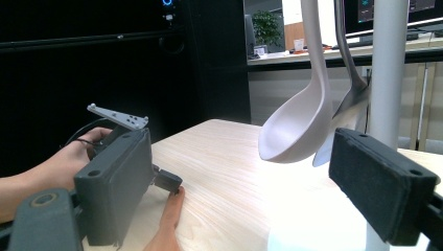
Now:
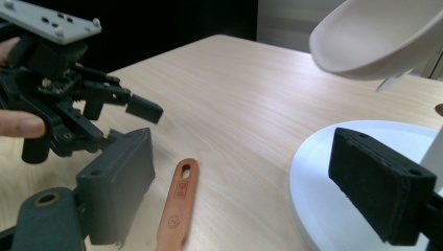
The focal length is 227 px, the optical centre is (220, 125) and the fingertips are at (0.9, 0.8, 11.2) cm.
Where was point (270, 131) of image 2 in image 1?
[253, 203]
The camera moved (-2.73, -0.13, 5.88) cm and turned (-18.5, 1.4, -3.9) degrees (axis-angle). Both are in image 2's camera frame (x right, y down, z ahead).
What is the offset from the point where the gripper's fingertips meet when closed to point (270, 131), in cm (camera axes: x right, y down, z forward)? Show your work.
Same point in image 1: (253, 203)
Lens distortion: small
Without the rotation = (253, 203) rotated by (18.5, -1.4, 3.9) degrees = (243, 129)
Disparity in x = 243 − 270 = -27 px
Pixels from centre = 243 − 220 = 23 px
Depth = (focal length × move right − pixels from centre × move ahead) / disparity = (227 × (-2.73) − 23 × 5.88) / (-27) = (-619.71 − 135.24) / (-27) = -754.95 / (-27) = 28.0 cm
Right of the camera = (x − centre x) × depth / focal length = (270 − 220) × 28.0 / 227 = 6.2 cm
Down from the camera = (y − centre y) × depth / focal length = (131 − 125) × 28.0 / 227 = 0.7 cm
Offset = (right, down, depth) − fingertips = (6.2, 0.7, 28.0) − (0.9, 0.8, 11.2) = (5.3, -0.1, 16.8) cm
Would the fingertips close on that exact spot? no
